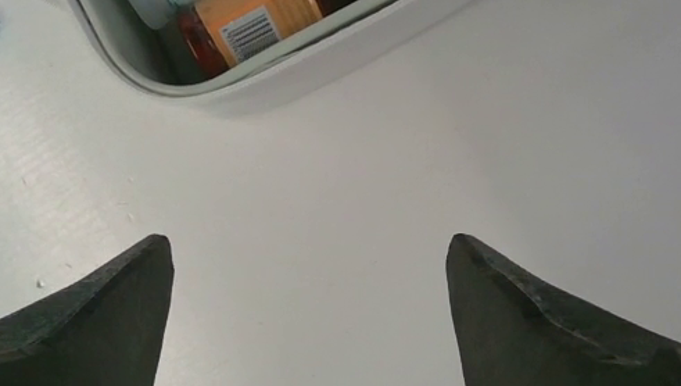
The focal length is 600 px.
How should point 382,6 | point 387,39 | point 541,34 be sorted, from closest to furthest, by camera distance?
point 382,6 → point 387,39 → point 541,34

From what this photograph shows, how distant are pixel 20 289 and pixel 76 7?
0.547 ft

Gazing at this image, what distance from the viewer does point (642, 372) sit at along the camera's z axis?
7.0 cm

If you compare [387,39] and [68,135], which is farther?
[68,135]

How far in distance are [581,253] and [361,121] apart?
0.434 ft

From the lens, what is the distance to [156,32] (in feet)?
0.965

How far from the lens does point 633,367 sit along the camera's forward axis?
7.2 cm

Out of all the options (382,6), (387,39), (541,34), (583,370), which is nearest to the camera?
(583,370)

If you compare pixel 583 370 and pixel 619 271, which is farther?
pixel 619 271

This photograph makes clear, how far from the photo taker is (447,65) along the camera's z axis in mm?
309

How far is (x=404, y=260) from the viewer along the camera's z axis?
31.2 cm

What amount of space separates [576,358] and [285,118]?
0.806 feet

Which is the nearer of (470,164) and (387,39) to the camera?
(387,39)

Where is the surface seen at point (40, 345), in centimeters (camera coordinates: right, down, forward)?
(-4.1, 2.1, 8.0)

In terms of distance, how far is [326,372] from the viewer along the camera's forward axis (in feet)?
1.032

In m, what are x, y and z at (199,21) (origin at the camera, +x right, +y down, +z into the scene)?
(-0.062, -0.075, 0.257)

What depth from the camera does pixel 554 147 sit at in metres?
0.310

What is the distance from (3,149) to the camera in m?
0.312

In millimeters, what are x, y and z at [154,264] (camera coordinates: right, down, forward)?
(-41, 16, 131)

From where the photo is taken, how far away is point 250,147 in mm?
311

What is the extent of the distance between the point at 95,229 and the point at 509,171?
0.220m

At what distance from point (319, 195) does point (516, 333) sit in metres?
0.215

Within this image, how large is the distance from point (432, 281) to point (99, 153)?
18.8 cm
